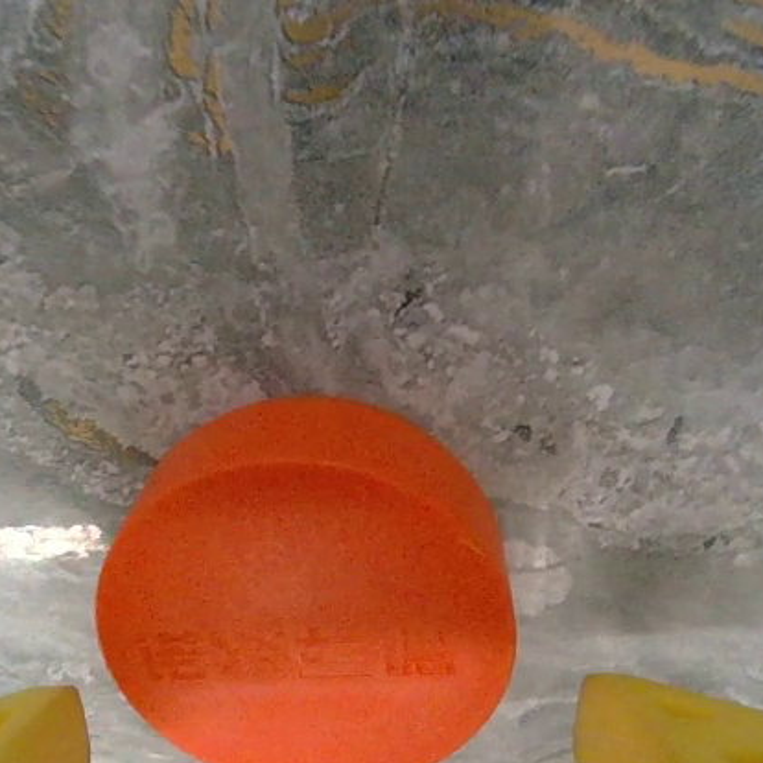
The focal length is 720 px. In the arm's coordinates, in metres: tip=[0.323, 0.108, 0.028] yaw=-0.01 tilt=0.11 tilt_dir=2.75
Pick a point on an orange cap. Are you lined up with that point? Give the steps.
Orange cap: at (306, 622)
Going straight down, the gripper lands at: (331, 715)
Offset right in the picture ≈ -0.002 m
Offset up in the picture ≈ 0.017 m
Picture right, in the arm's axes = (cos(yaw), sin(yaw)) = (cos(-0.01), sin(-0.01)) = (1.000, -0.010)
Picture up, in the arm's axes = (-sin(yaw), cos(yaw)) = (0.010, 1.000)
Move = offset right × picture right + offset up × picture up = -0.002 × (1.000, -0.010) + 0.017 × (0.010, 1.000) = (-0.002, 0.017) m
Goal = tip + move = (0.323, 0.108) + (-0.002, 0.017) = (0.321, 0.125) m
Distance to move = √((-0.002)² + 0.017²) = 0.017 m
Lined up (within 0.02 m)? 0.017 < 0.02, so yes
